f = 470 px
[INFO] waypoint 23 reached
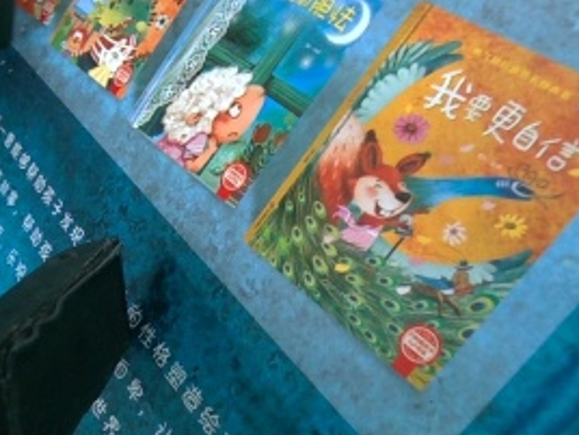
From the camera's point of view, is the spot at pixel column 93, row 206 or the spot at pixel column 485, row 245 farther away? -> the spot at pixel column 93, row 206
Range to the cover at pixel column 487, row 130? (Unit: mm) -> 81 millimetres
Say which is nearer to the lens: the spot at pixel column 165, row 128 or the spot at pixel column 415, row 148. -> the spot at pixel column 415, row 148
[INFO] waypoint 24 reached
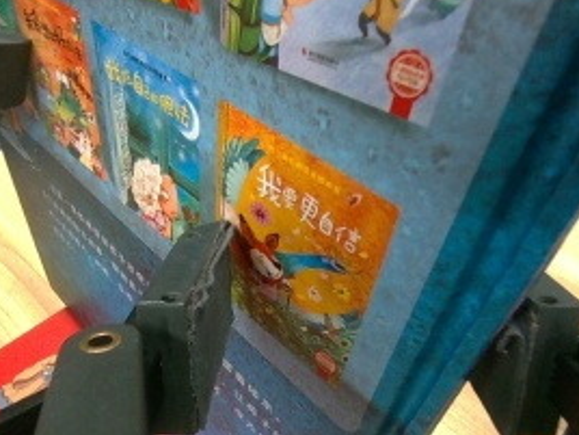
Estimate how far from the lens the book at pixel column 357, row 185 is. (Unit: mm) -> 67 millimetres
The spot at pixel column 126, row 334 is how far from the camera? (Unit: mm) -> 67 millimetres
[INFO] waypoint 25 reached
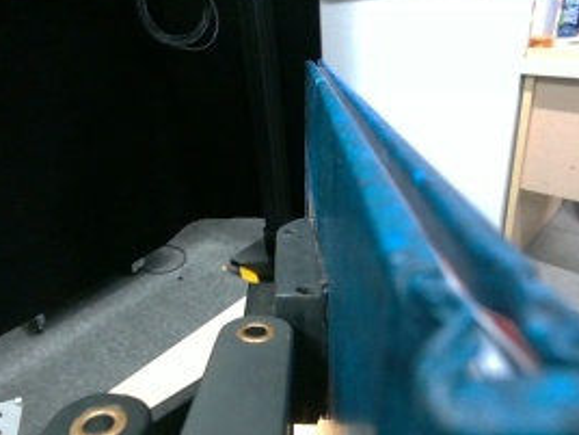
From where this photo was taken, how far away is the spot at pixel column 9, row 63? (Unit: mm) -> 1155 millimetres
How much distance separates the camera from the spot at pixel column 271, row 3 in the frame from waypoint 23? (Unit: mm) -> 104 millimetres
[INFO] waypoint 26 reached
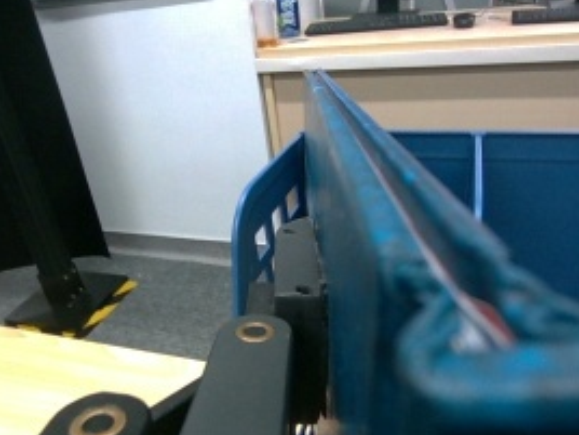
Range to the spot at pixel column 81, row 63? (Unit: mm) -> 1532 millimetres
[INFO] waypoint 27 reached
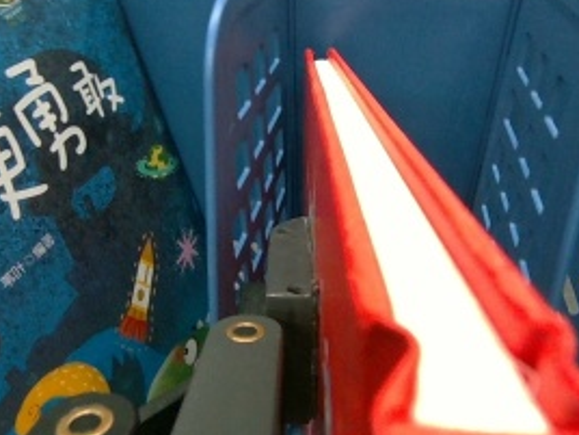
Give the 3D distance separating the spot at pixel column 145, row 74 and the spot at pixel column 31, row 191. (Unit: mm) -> 79 millimetres
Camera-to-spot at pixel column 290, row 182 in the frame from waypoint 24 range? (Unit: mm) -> 78 millimetres
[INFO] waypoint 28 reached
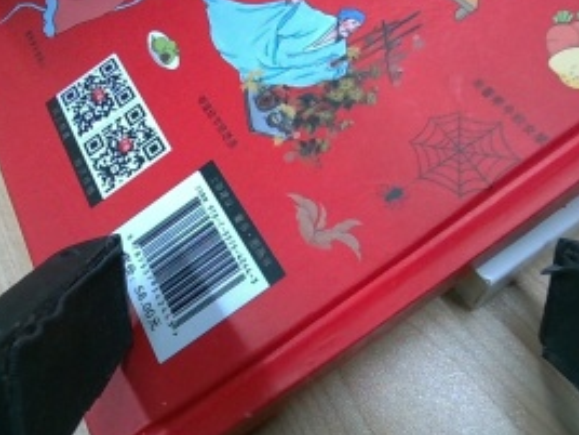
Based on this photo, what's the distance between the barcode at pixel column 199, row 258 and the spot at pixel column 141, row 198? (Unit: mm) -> 21 millimetres
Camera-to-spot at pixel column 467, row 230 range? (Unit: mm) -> 81 millimetres
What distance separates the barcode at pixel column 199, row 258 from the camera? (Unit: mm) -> 90 millimetres
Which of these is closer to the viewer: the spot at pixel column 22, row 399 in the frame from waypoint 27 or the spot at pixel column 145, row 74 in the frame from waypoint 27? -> the spot at pixel column 22, row 399 in the frame from waypoint 27
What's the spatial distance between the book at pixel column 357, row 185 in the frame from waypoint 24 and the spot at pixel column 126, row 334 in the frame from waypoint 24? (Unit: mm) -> 39 millimetres
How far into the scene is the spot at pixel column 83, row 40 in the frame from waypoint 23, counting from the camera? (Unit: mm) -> 129 millimetres
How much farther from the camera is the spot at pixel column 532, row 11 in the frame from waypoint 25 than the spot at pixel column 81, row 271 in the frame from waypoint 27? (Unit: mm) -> 1053 millimetres
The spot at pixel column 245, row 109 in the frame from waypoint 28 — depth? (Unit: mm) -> 101 millimetres
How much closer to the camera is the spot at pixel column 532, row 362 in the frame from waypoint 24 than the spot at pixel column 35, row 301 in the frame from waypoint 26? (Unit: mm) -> 1578 millimetres
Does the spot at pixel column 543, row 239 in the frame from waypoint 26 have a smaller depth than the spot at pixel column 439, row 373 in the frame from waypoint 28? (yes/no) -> no
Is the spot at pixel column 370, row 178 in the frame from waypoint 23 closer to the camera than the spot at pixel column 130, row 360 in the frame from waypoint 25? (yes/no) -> yes
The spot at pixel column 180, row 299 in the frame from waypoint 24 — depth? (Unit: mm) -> 70 millimetres
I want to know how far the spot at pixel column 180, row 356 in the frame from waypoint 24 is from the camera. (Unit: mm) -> 71 millimetres
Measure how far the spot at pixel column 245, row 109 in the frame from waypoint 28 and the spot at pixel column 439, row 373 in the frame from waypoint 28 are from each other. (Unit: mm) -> 71 millimetres
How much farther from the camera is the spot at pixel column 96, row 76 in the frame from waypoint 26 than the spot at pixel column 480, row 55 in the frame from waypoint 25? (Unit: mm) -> 212 millimetres
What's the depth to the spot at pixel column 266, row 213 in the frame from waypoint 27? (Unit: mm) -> 172 millimetres
